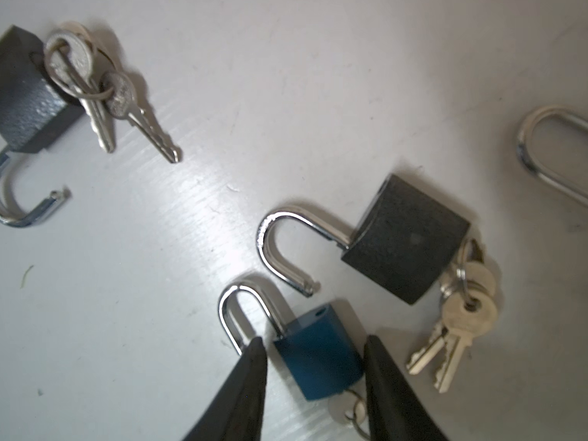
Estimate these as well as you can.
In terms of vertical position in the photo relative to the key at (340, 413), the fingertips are further up.
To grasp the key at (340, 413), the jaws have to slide right.
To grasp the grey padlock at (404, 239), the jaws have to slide right.
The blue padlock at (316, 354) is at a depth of 4 in.
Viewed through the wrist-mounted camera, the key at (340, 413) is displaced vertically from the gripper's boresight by 1 in down.
